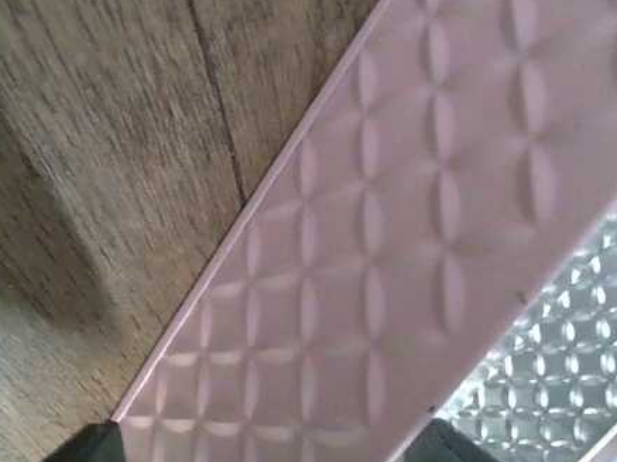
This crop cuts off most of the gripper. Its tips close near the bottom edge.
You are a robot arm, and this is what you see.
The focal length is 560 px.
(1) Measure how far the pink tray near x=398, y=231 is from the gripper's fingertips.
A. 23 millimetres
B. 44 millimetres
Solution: B
